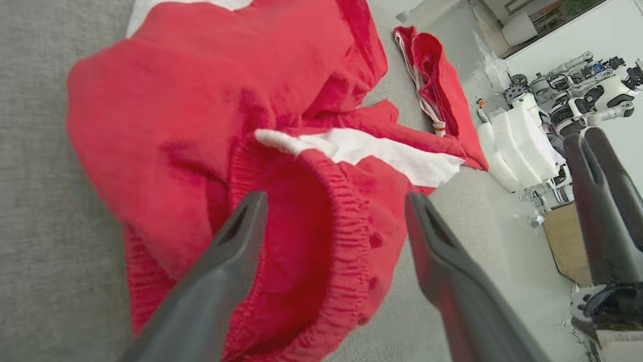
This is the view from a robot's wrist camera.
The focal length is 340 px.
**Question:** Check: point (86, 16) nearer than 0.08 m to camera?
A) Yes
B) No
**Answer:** B)

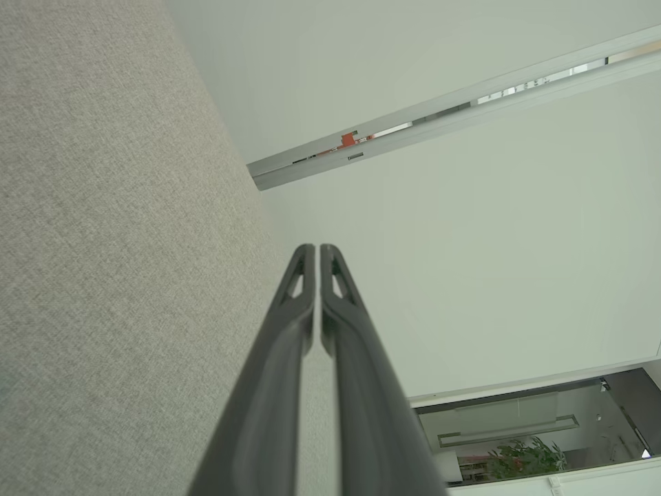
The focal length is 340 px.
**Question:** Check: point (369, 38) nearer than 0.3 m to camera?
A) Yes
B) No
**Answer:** B)

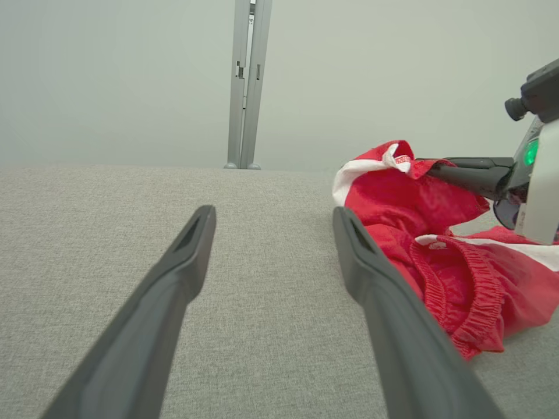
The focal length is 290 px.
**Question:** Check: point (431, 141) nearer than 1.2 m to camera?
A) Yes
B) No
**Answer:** A)

